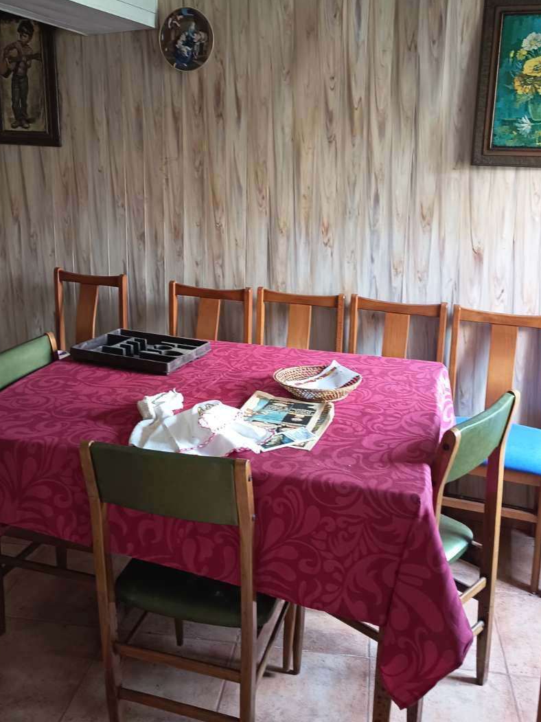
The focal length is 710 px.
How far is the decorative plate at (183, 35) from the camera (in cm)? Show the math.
Endpoints: (186, 7), (186, 71)
Physical span ≈ 26.0 cm
Span in pixels = 71 - 7 = 64 px
Distance = focal length · physical span / span in pixels = 710 · 26.0 / 64 = 288.4 cm
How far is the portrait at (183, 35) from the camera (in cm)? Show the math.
Endpoints: (185, 7), (185, 72)
Physical span ≈ 26.2 cm
Span in pixels = 72 - 7 = 65 px
Distance = focal length · physical span / span in pixels = 710 · 26.2 / 65 = 286.2 cm
